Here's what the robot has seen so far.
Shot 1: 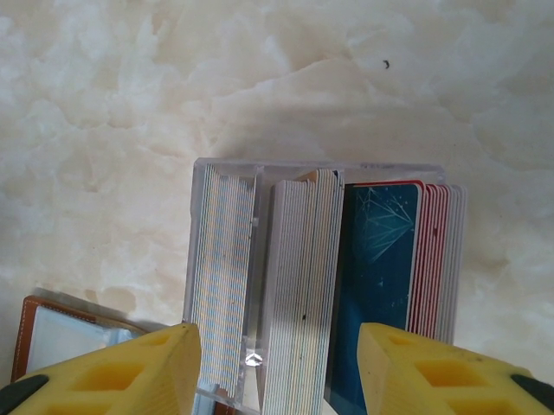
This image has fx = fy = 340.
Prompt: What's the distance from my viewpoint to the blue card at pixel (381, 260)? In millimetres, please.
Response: 110 mm

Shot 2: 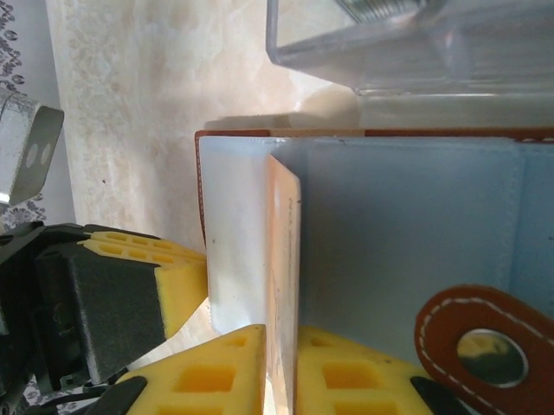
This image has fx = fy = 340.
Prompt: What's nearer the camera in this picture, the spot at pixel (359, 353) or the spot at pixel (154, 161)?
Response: the spot at pixel (359, 353)

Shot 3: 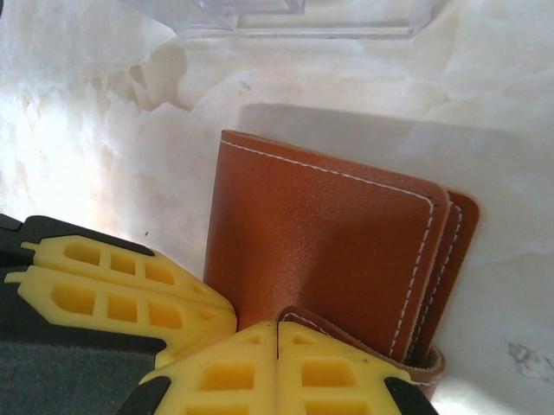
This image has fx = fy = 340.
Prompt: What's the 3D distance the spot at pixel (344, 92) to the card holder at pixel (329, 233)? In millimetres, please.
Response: 42 mm

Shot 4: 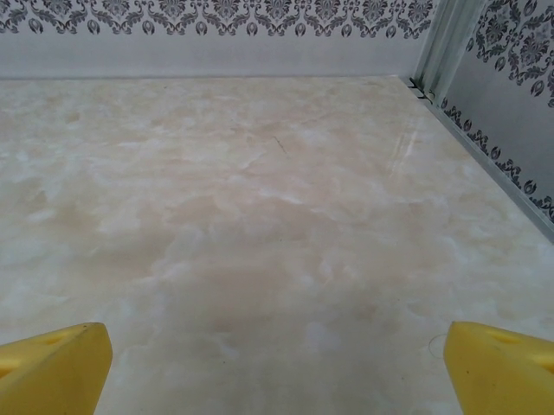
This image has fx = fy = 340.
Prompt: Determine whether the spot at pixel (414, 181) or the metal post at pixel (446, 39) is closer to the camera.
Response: the spot at pixel (414, 181)

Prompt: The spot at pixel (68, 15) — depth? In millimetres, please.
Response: 369 mm

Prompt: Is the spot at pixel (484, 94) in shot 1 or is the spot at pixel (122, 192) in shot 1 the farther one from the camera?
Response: the spot at pixel (122, 192) in shot 1

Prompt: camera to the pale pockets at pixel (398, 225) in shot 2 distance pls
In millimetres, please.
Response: 82 mm

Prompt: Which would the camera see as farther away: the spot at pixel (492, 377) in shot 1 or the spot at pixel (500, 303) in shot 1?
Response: the spot at pixel (500, 303) in shot 1

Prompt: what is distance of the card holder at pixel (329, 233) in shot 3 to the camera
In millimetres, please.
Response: 89 mm

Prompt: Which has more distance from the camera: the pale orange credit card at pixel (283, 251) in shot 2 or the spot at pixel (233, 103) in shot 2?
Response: the spot at pixel (233, 103) in shot 2

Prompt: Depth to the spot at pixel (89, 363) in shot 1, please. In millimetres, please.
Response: 69 mm

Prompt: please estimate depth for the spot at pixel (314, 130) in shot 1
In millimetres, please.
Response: 184 mm

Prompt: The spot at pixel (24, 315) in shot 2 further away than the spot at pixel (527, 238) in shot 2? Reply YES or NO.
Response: YES

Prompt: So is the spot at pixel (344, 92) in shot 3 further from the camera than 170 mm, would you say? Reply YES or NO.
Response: NO

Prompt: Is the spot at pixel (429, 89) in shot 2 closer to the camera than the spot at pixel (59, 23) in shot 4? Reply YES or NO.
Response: YES

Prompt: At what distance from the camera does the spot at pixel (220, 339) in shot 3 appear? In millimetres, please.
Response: 101 mm

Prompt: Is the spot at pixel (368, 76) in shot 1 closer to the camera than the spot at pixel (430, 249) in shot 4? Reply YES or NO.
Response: YES

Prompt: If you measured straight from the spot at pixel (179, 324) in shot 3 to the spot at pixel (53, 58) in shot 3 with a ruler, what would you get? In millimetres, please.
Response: 191 mm

